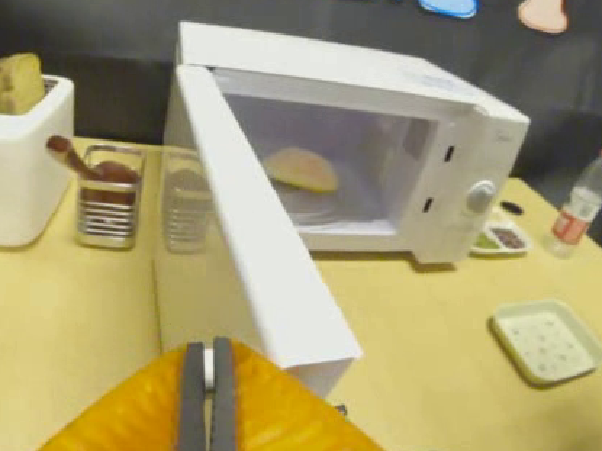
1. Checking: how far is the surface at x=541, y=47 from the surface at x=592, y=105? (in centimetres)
around 28.7 cm
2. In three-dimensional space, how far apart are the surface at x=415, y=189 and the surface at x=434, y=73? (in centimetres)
around 21.3 cm
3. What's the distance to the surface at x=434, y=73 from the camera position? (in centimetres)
around 65.6 cm
